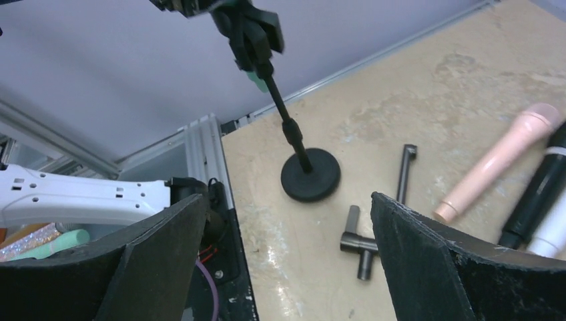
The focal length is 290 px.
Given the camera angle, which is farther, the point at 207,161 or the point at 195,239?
the point at 207,161

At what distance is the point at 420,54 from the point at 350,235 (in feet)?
1.36

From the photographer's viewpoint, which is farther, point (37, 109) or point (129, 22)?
point (37, 109)

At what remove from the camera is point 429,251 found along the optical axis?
87mm

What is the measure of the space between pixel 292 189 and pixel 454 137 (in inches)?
11.53

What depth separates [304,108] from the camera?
2.088 feet

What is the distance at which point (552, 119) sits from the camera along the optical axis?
414 mm

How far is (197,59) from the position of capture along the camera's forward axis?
59.3 cm

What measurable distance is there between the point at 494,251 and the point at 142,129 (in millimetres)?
747

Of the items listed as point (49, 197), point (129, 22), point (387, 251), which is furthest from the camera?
point (129, 22)

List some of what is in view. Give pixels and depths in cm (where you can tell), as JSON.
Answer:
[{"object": "black microphone", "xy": [541, 193], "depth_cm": 38.2}, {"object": "pink microphone", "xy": [498, 164], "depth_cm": 41.7}, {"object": "dark metal crank", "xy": [361, 243], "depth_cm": 43.3}, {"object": "stand", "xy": [288, 127], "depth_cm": 39.1}, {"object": "white microphone", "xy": [553, 234]}]

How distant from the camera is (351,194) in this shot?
1.649ft

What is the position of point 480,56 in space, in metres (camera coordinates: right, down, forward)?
(0.369, -0.207, 0.550)

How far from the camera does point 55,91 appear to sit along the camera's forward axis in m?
0.56

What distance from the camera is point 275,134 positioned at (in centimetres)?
63.0

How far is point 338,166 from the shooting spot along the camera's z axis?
1.710 feet

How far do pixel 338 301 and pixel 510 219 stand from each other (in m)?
0.26

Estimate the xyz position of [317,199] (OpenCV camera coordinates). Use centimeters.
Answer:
(5.1, 6.2, 51.1)
